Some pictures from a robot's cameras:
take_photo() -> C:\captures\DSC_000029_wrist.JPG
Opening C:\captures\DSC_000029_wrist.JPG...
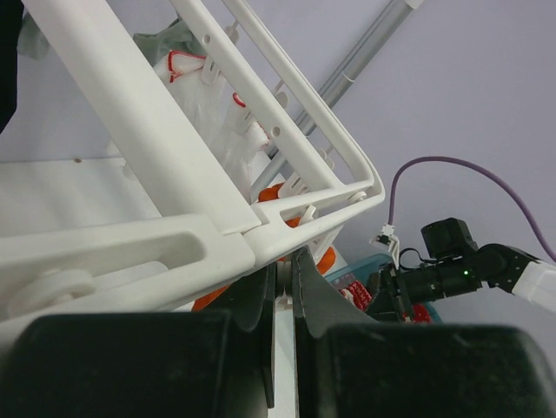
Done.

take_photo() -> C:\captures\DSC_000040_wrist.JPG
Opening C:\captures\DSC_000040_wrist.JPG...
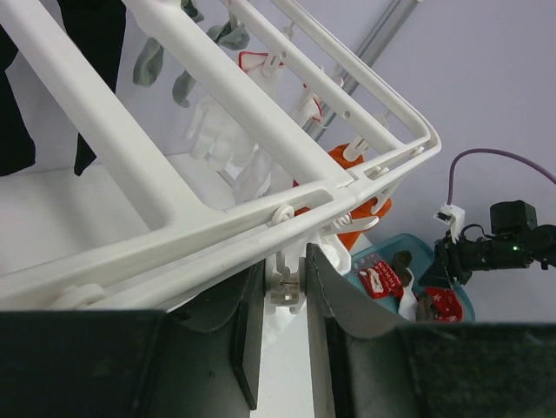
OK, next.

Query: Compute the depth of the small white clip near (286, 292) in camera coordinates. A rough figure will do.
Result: 12cm from the camera.
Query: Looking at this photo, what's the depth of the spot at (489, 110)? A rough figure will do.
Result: Its depth is about 69cm.
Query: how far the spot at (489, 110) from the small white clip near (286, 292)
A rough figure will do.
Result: ~75cm
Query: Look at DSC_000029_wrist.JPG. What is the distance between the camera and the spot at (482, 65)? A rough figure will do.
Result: Depth: 65cm.
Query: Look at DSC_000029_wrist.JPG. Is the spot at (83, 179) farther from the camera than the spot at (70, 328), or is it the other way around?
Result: The spot at (83, 179) is deeper.
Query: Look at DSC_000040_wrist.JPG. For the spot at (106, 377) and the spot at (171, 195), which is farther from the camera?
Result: The spot at (171, 195) lies farther out.
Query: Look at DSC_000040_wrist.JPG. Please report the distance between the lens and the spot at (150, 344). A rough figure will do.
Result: Estimated at 4cm.
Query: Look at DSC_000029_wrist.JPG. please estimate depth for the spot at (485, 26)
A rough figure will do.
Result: Depth: 64cm.
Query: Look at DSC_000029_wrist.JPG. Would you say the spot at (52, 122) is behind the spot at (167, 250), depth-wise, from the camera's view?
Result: Yes.
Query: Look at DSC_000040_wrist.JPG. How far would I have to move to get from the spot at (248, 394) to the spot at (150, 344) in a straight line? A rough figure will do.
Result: Around 7cm, point to point.
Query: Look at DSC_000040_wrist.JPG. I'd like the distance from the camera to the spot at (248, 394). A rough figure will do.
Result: The spot at (248, 394) sits about 10cm away.
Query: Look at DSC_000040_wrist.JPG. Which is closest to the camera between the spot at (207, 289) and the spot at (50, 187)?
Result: It looks like the spot at (207, 289) is nearer.
